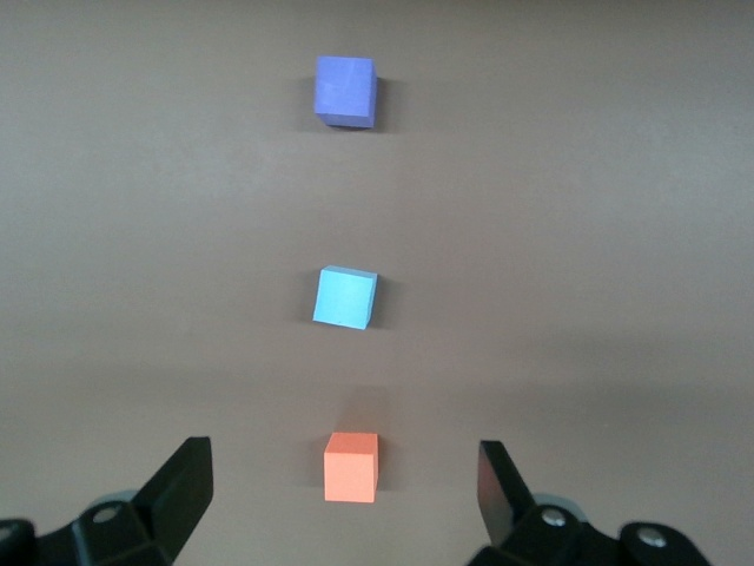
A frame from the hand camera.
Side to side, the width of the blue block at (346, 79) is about 0.07 meters.
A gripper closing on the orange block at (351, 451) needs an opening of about 0.06 meters.
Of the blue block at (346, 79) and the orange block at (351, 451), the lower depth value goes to the blue block.
